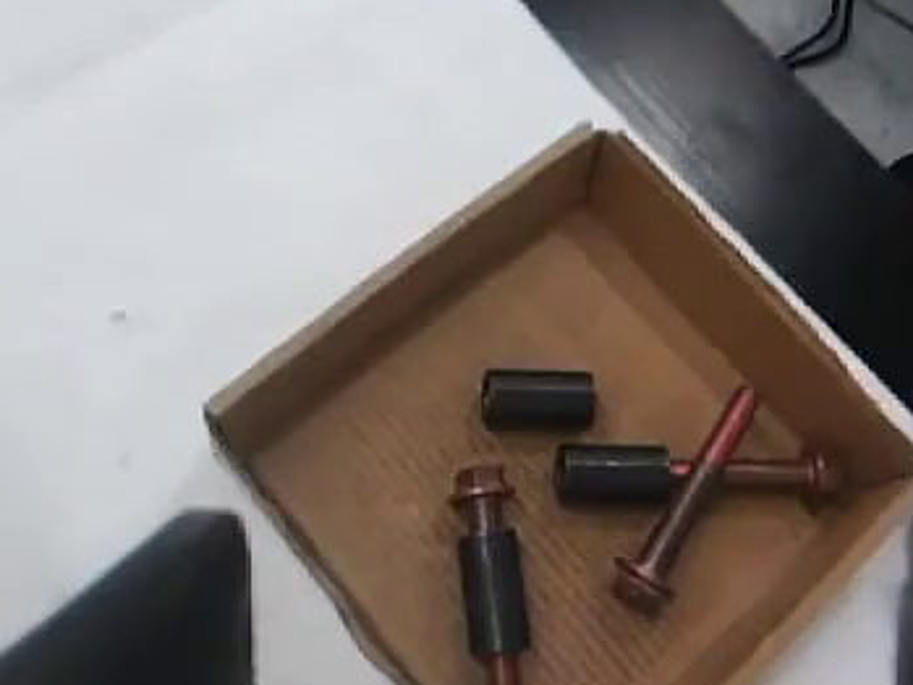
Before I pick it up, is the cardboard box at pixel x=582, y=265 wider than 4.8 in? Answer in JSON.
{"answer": true}

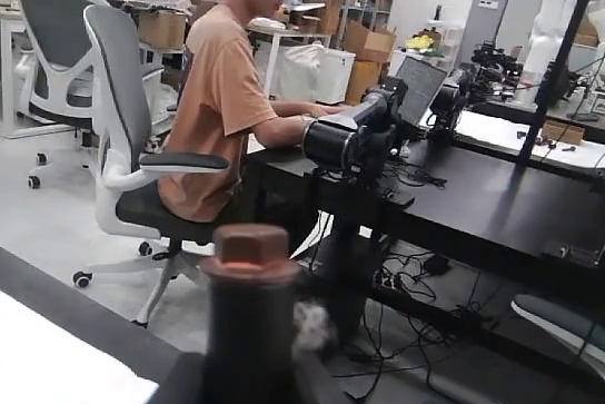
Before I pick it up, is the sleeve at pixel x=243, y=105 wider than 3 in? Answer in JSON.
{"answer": true}

